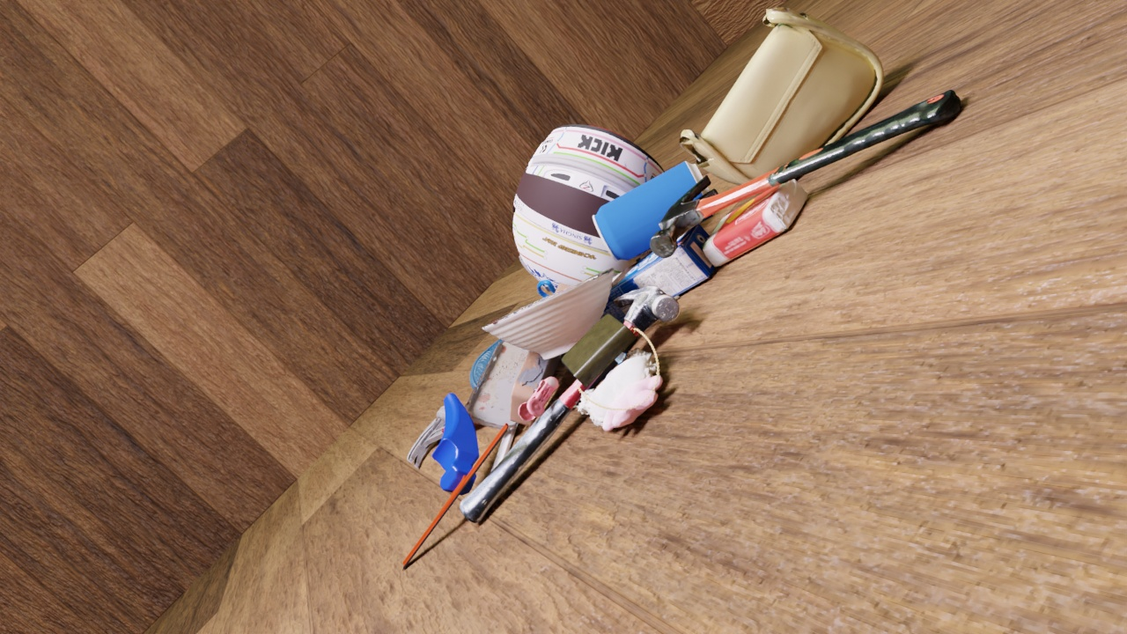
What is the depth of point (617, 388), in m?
0.764
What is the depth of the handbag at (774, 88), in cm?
101.3
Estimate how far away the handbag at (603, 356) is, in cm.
77.1
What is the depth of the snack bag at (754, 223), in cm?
93.3
